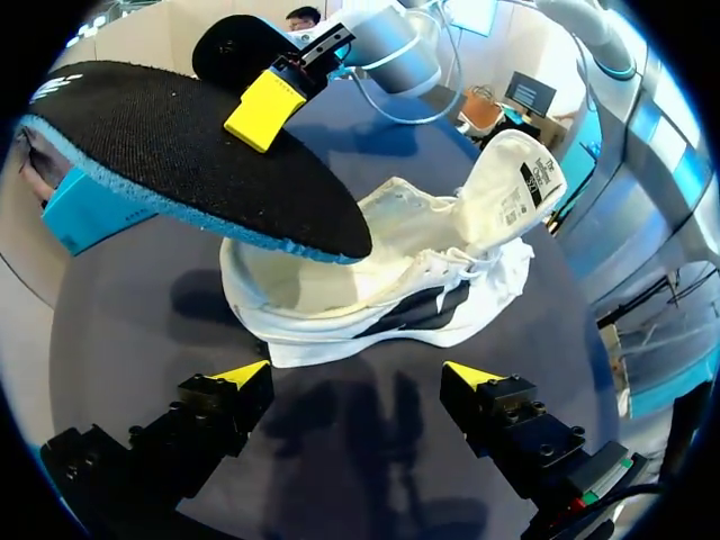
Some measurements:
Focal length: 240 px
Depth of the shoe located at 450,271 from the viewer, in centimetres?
13.6

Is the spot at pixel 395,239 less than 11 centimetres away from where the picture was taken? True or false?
false

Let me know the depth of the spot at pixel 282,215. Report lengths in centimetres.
6.6

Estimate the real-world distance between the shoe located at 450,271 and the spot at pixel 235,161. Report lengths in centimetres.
12.5

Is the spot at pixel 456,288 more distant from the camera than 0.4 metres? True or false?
false

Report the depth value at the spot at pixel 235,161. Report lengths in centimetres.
6.1

